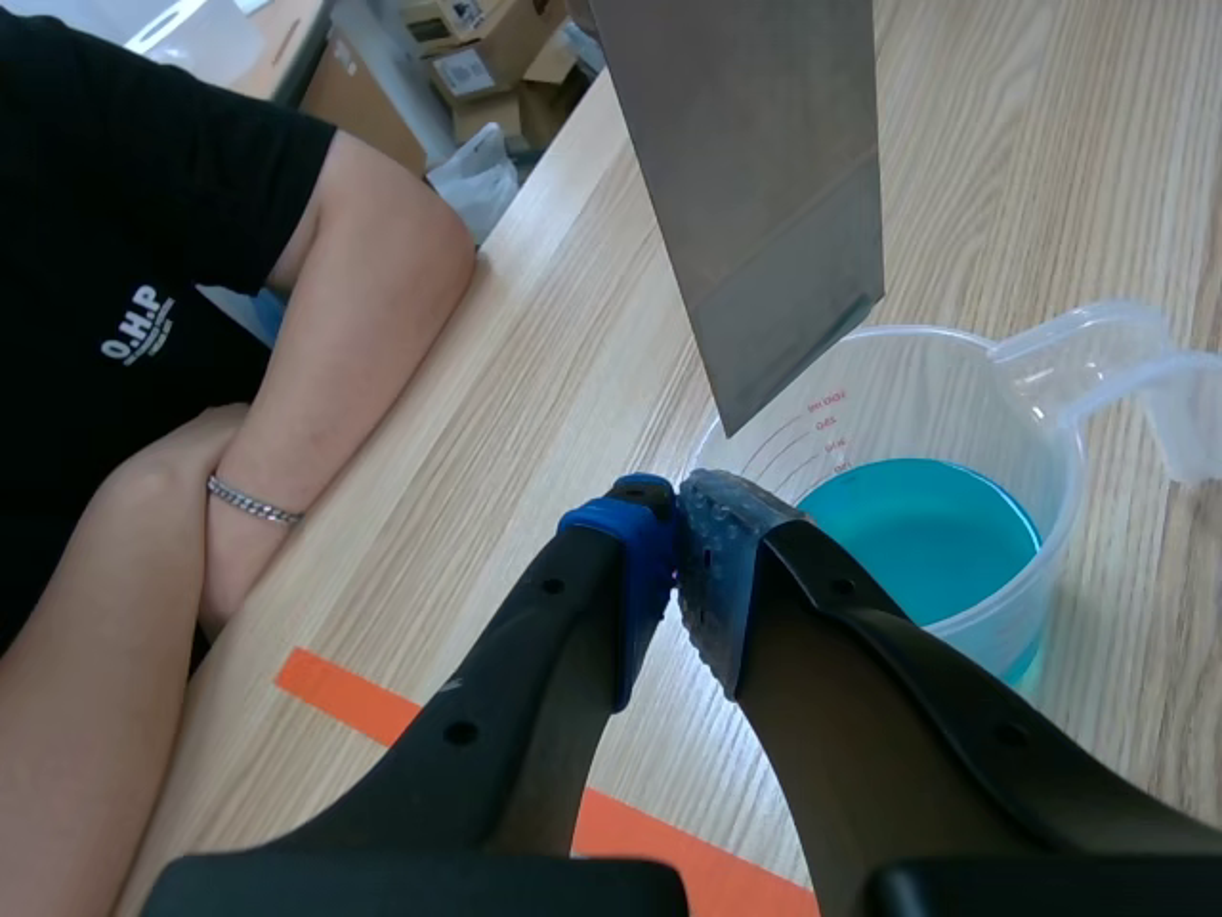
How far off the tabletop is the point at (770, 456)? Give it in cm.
6.2 cm
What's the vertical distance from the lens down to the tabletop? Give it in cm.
23.9 cm
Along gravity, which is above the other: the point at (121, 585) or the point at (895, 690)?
the point at (895, 690)
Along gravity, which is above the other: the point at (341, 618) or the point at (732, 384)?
the point at (732, 384)
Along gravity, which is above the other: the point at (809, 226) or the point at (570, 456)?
the point at (809, 226)
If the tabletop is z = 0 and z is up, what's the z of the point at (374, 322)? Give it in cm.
3.9 cm
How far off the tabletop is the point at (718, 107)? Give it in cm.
19.0 cm
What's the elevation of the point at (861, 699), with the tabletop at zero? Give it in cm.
15.9 cm
